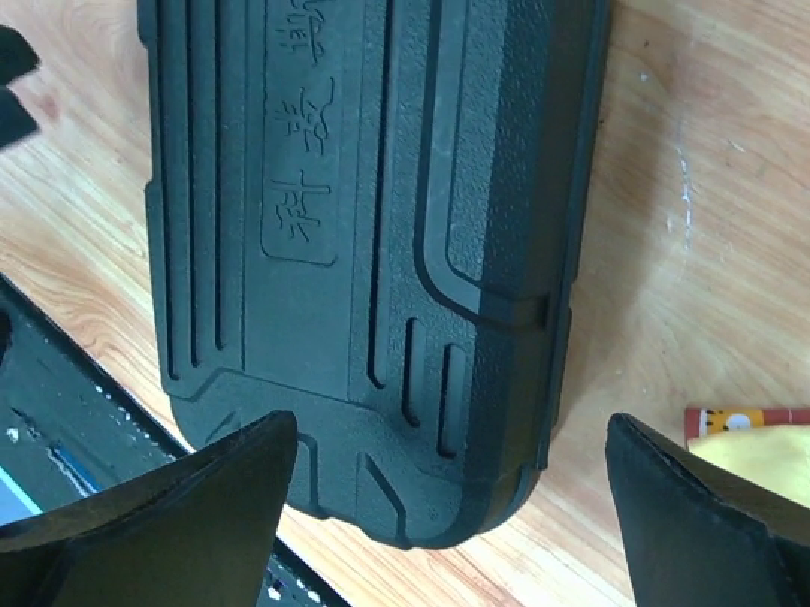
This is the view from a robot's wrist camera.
In the approach direction, what's the distance between the fingertips and the tool case located at <366, 192> in m? A rough figure will do. -> 0.05 m
how far is the tool case located at <366, 192> off the gripper centerline, left or right in m? A rough figure will do. -> 0.02 m to the left
